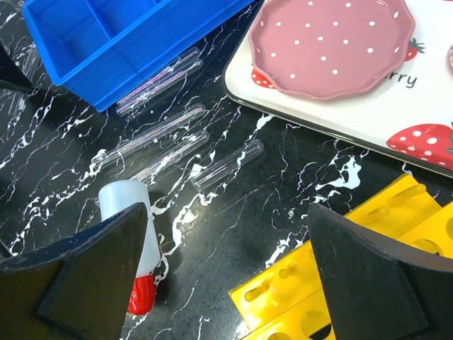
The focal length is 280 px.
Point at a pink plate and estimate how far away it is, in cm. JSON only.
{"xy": [321, 49], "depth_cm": 35.7}
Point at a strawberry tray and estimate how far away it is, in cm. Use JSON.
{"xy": [401, 120], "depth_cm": 31.6}
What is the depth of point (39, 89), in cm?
49.0
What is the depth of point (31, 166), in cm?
44.2
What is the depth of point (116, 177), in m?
0.395
